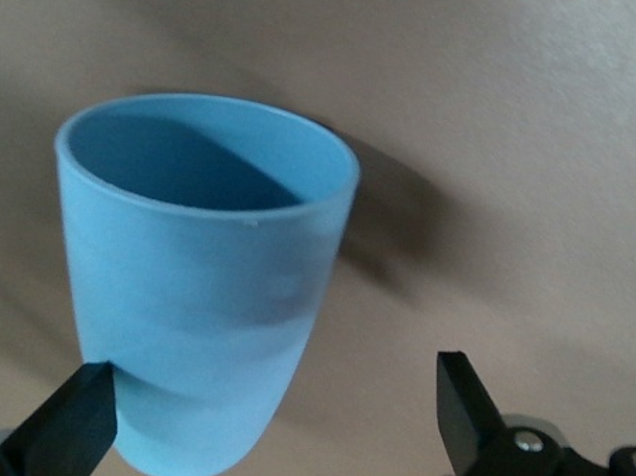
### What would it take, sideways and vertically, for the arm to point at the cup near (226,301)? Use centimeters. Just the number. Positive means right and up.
[-1.0, 3.0]

